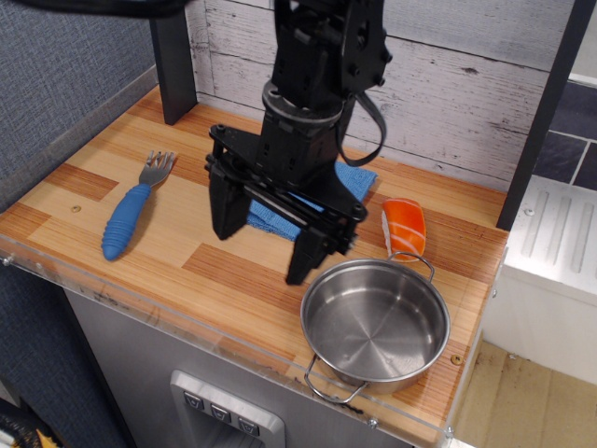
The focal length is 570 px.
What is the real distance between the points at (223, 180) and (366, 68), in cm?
10.4
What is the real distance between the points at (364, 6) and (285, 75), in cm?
5.1
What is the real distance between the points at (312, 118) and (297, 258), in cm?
8.5
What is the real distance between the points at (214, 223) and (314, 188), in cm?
7.7
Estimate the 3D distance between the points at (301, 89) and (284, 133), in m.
0.03
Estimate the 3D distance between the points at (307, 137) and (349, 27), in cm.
6.0
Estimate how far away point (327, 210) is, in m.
0.31
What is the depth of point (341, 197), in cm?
30.0
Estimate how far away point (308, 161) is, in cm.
29.1
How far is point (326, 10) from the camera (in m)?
0.23
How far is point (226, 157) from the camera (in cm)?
32.3
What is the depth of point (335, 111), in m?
0.27
